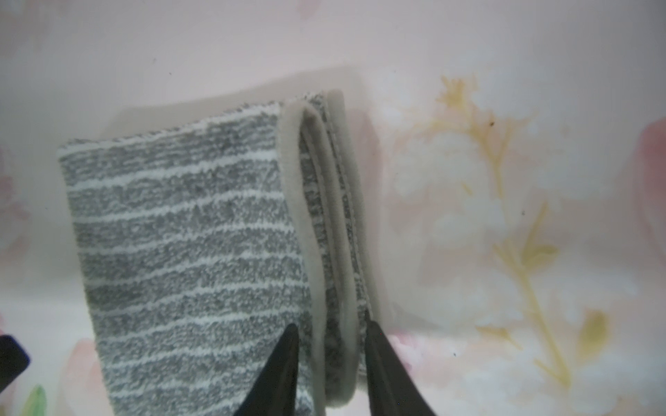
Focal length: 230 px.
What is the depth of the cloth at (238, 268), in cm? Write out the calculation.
True size ≈ 12.9 cm
Edge pixels: (86, 298), (364, 244)
Apparent size = √((364 - 86)² + (298 - 244)²) = 283 px
Distance = focal length × true size / apparent size = 230 × 12.9 / 283 = 10.5 cm
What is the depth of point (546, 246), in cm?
10.5
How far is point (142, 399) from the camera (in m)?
0.111
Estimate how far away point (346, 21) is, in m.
0.104
